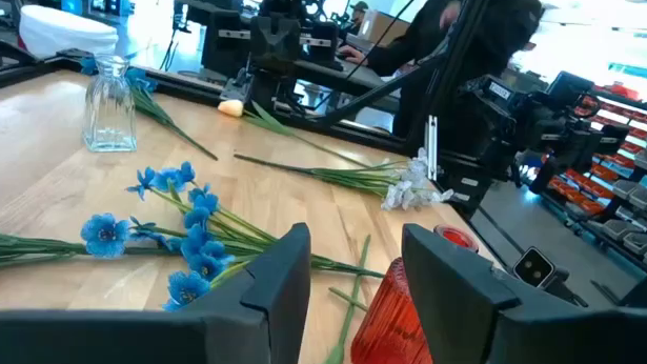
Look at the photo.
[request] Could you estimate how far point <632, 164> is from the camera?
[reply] 320.3 centimetres
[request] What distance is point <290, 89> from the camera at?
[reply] 75.7 centimetres
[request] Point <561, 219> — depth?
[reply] 358.2 centimetres
